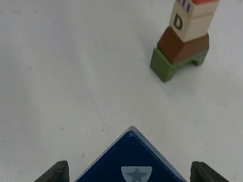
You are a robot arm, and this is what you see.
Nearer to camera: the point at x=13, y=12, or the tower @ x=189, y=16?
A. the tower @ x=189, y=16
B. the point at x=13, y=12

A

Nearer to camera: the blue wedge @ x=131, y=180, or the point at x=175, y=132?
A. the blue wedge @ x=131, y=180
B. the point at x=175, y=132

A

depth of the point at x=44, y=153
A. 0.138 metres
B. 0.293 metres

B

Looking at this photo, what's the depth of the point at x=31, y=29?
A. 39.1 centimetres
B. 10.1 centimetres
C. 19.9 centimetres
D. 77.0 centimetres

A

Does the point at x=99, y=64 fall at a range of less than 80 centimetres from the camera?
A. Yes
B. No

A

